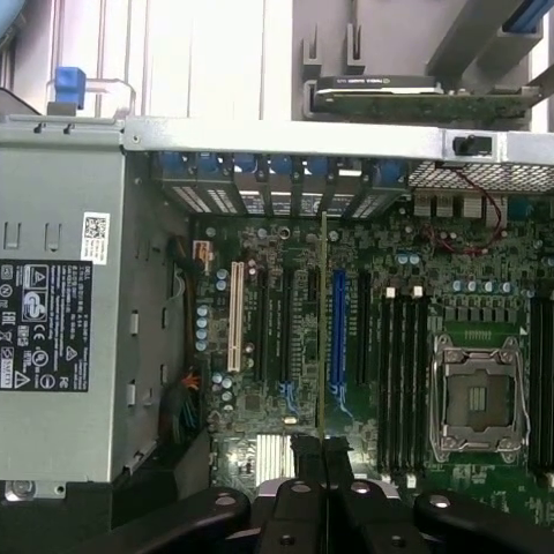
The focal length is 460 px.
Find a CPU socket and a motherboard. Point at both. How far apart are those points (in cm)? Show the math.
CPU socket: at (477, 387), depth ≈ 36.7 cm
Motherboard: at (433, 358), depth ≈ 36.6 cm
Offset across the image ≈ 4.3 cm
Depth offset = 36.7 - 36.6 = 0.1 cm
Distance = sqrt(offset across the image^2 + depth offset^2) = sqrt(4.3^2 + 0.1^2) = 4.3 cm
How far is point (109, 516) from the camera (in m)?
0.216
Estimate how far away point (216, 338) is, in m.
0.365
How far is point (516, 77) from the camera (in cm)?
39.7
